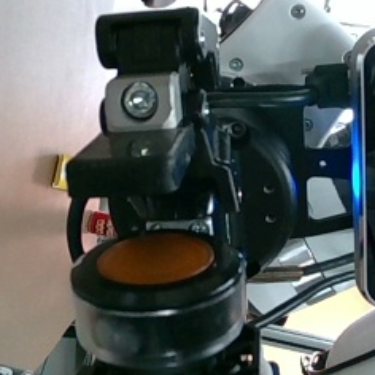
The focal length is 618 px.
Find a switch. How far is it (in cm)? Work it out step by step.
Location: (159, 307)
Opposite edges: (76, 313), (245, 288)
Span in pixels = sqrt((245 - 76)^2 + (313 - 288)^2) = 171 px
Real span ≈ 3.8 cm
Distance = focal length * real span / span in pixels = 618 * 3.8 / 171 = 13.7 cm
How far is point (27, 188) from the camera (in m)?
1.174
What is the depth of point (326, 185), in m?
0.298
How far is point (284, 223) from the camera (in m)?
0.275
